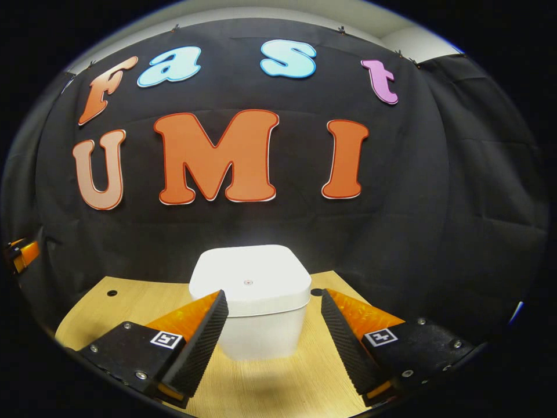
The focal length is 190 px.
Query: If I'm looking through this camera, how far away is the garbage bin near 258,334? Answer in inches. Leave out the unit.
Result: 9.5
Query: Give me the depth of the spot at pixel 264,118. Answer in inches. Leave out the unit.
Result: 18.4
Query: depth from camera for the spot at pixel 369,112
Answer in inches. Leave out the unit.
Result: 20.8
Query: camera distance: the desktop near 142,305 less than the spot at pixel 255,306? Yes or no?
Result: No.
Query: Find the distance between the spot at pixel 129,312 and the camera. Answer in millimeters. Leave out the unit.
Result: 373
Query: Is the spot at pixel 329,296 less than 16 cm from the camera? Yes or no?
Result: Yes.
